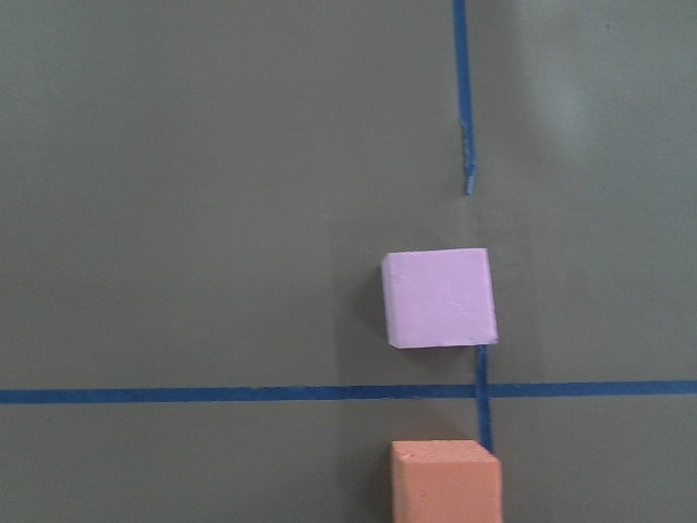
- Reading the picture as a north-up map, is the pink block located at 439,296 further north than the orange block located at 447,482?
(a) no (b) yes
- b
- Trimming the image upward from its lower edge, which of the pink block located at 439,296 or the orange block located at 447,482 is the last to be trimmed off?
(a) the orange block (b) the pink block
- b
